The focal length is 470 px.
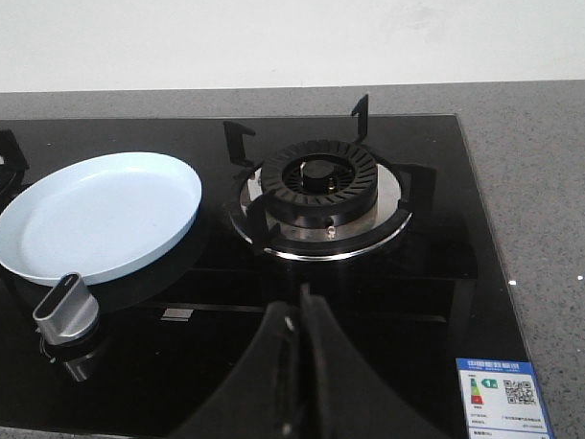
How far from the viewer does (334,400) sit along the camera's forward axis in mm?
73

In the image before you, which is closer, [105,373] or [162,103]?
[105,373]

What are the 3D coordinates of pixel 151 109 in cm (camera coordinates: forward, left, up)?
(68.4, 20.6, 16.0)

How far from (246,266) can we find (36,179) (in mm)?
312

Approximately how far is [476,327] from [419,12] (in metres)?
0.464

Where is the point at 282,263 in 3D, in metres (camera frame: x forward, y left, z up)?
(0.391, 0.008, -0.036)

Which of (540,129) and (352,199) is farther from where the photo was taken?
(540,129)

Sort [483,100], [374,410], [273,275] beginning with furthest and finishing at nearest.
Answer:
1. [483,100]
2. [273,275]
3. [374,410]

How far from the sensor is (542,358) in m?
0.308

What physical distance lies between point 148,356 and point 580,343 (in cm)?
29.2

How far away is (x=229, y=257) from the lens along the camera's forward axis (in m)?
0.404

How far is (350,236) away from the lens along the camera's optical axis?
38.8 cm

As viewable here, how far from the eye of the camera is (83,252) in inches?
16.68

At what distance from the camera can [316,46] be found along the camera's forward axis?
665 mm

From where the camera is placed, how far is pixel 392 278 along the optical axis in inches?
14.42

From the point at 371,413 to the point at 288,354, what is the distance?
2.3 centimetres

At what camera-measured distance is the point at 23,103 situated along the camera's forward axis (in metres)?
0.736

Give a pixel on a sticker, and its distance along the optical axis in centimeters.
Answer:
[502,398], 28.3 centimeters
